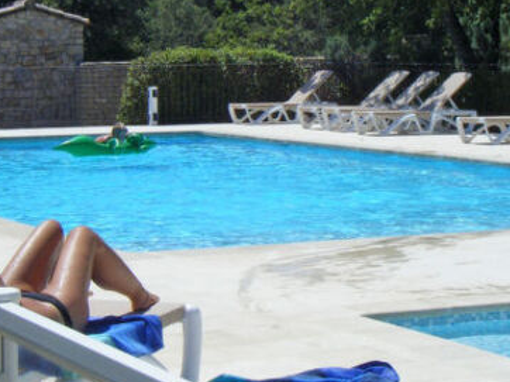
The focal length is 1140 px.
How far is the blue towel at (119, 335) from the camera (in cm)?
400.8
